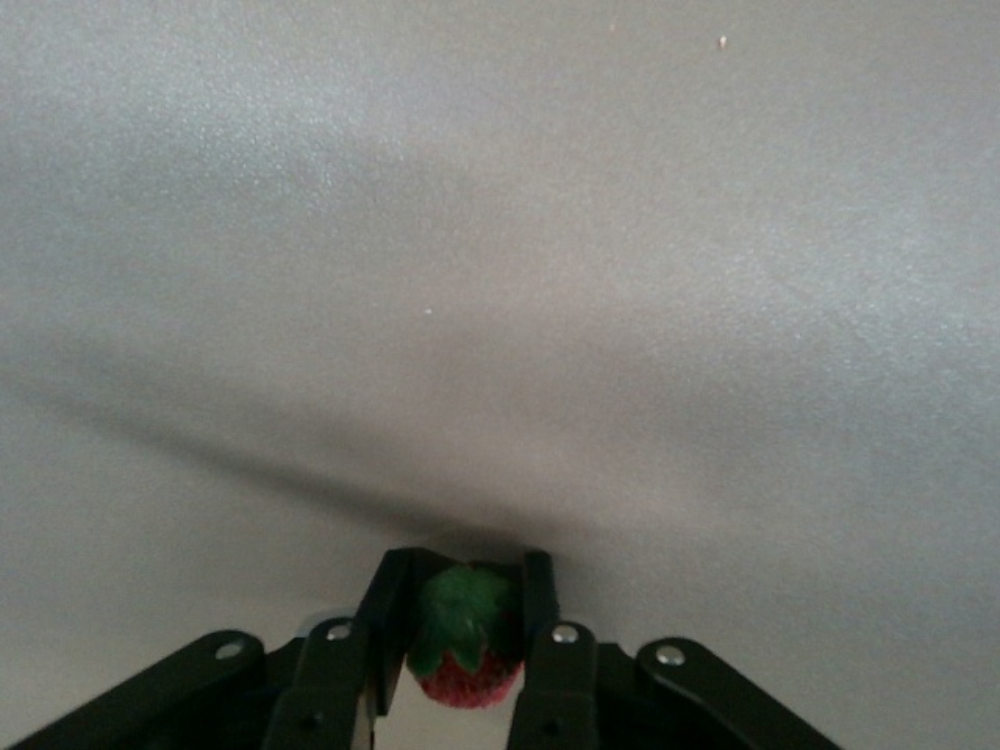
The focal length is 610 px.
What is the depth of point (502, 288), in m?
0.140
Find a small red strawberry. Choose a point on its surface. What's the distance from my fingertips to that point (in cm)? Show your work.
Where the fingertips would meet: at (466, 610), depth ≈ 16.4 cm
Small red strawberry: at (466, 652), depth ≈ 13.6 cm
Ahead = object depth − fingertip depth = 13.6 − 16.4 = -2.8 cm
Right of the fingertips ≈ 0.2 cm
Down from the fingertips ≈ -0.1 cm
Total distance = √(ahead² + right² + down²) = √((-2.8)² + 0.2² + (-0.1)²) = 2.8 cm
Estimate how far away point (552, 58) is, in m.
0.129
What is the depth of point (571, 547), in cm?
15.2
